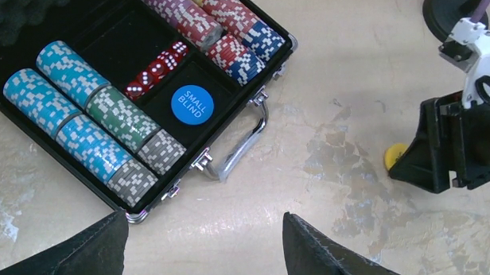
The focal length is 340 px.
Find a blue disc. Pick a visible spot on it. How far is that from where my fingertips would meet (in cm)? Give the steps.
Where the fingertips would meet: at (204, 219), depth ≈ 14.8 cm
Blue disc: at (191, 104), depth ≈ 39.9 cm
Forward = object depth - fingertip depth = 39.9 - 14.8 = 25.1 cm
Right of the fingertips ≈ -2.9 cm
Down from the fingertips ≈ -9.2 cm
Straight-line distance = √(forward² + right² + down²) = √(25.1² + (-2.9)² + (-9.2)²) = 26.9 cm
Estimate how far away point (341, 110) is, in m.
0.46
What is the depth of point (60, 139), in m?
0.33
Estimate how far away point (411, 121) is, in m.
0.48
